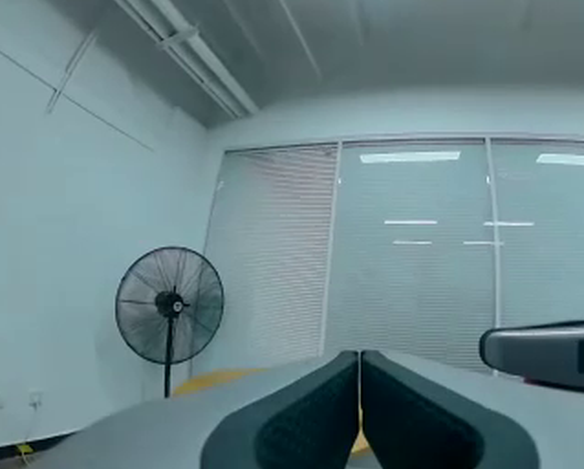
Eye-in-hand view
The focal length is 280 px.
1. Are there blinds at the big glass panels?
Yes, there are.
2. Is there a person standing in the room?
No, nobody can be seen in the room.
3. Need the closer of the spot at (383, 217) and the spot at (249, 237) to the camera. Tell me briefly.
That would be the spot at (383, 217).
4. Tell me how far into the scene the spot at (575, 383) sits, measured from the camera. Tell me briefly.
The camera is 0.09 m from the spot at (575, 383).
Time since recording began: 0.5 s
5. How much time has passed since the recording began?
0.5 s
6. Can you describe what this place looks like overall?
It is a plain indoor room with pale walls, pipes along the ceiling and large glass panels with blinds. A black fan on a pole stands near the left wall. Dark gripper fingers meet at the bottom, in front of a pale grey surface with something yellow behind it.
